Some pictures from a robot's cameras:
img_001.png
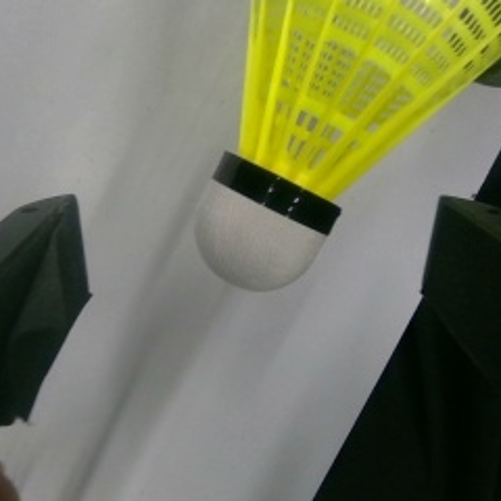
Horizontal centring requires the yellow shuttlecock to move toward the left.
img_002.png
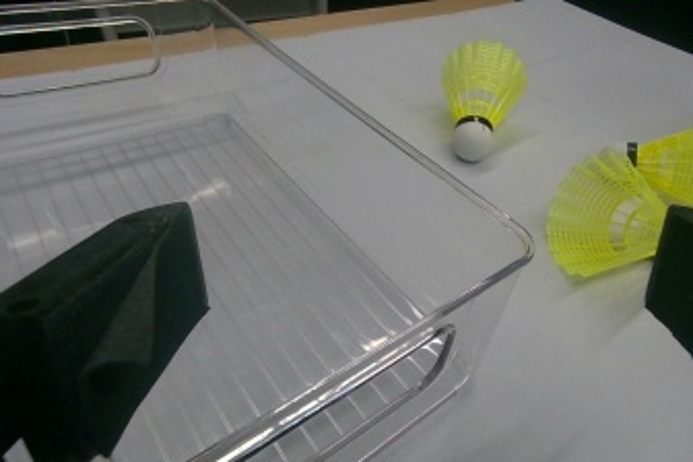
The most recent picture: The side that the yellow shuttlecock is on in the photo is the right.
